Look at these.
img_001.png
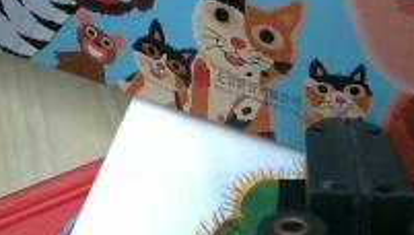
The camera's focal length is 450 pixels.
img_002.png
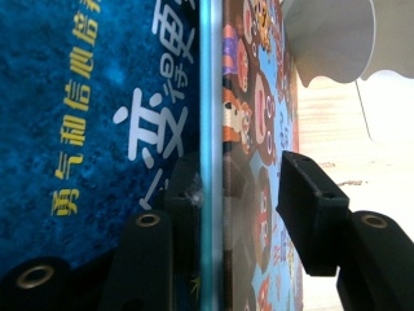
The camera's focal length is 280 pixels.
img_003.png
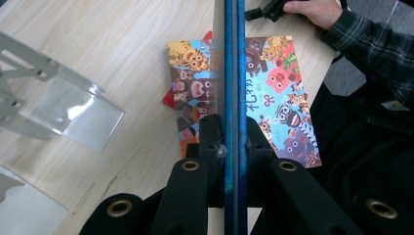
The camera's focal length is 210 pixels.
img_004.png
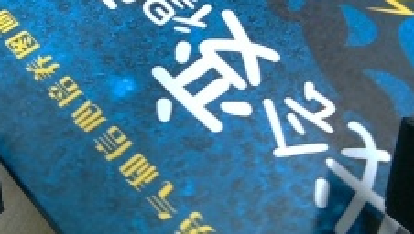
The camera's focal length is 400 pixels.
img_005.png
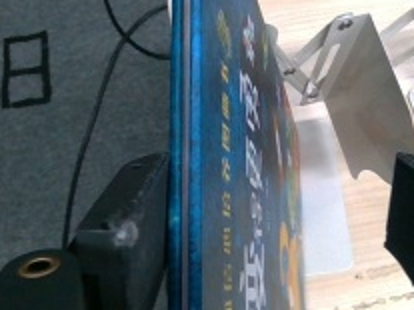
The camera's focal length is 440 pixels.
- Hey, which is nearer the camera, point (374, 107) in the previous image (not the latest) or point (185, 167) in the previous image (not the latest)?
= point (185, 167) in the previous image (not the latest)
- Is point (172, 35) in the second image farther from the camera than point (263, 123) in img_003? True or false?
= false
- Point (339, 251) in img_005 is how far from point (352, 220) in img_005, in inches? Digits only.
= 1
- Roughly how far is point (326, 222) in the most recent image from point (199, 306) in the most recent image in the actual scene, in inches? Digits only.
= 12
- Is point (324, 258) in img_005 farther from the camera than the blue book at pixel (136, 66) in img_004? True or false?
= true
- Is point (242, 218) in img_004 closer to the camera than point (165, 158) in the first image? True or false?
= true
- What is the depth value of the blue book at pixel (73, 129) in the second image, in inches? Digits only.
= 3
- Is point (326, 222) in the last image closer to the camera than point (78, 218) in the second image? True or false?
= false
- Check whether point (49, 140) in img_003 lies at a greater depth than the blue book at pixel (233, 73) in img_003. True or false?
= true
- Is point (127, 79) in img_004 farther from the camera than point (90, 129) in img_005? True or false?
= false
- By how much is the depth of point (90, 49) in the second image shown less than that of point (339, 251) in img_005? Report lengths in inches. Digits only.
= 11
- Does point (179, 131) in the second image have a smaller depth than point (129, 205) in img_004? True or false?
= false
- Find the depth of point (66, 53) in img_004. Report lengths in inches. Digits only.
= 4
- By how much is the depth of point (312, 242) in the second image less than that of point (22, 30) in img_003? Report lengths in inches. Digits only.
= 12
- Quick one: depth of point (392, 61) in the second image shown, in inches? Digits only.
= 10
